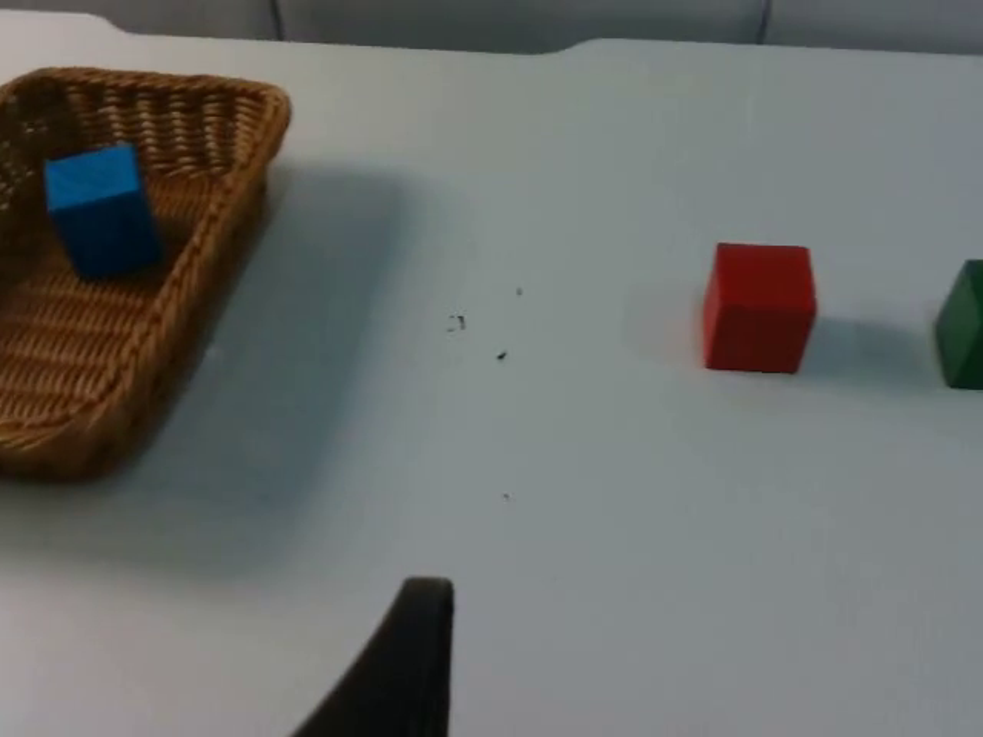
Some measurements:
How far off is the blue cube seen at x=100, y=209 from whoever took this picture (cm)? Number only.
52.4
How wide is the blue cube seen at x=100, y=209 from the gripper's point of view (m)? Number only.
0.051
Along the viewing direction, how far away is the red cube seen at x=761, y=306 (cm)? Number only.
47.6
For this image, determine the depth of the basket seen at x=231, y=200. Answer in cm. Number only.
51.7
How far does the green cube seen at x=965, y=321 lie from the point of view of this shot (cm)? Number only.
49.8
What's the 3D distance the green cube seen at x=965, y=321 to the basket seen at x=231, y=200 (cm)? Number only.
39.9
